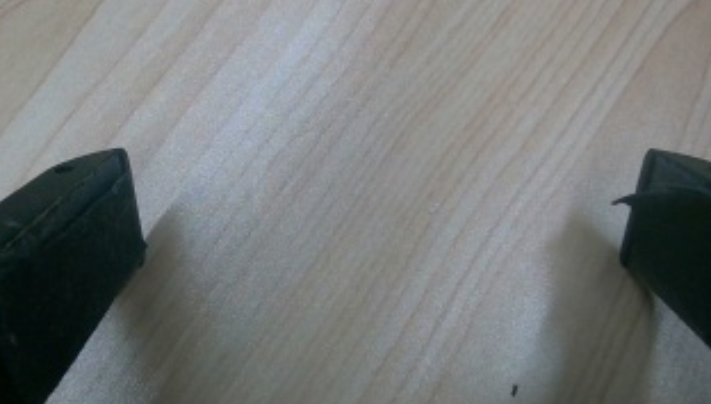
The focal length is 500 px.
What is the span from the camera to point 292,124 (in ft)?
0.34

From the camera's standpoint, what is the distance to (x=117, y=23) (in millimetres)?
113

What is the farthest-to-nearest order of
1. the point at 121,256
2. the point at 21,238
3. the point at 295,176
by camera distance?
the point at 295,176 → the point at 121,256 → the point at 21,238

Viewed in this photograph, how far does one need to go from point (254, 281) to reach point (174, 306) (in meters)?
0.01

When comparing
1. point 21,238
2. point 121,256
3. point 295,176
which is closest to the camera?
point 21,238

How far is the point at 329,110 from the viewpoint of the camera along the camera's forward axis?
10.6 cm

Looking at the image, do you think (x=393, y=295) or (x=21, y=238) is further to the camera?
(x=393, y=295)

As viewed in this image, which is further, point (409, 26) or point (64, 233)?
point (409, 26)

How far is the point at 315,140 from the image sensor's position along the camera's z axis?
10.4cm

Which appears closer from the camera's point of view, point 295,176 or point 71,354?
point 71,354

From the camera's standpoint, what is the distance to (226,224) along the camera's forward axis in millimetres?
97

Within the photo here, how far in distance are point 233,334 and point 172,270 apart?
17 mm

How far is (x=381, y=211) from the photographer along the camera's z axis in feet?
0.32

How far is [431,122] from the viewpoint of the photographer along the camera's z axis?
0.11 m

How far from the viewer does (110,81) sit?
0.354ft

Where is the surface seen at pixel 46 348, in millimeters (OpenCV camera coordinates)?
(-38, 18, 61)

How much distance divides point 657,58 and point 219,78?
0.327ft

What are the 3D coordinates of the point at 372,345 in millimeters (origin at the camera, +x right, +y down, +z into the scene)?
(3, 26, 90)

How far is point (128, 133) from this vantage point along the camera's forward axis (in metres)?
0.10

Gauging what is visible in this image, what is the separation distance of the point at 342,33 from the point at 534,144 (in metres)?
0.05

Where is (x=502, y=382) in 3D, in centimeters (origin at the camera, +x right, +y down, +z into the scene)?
(2.6, 3.2, 8.9)

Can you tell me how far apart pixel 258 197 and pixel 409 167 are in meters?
0.03
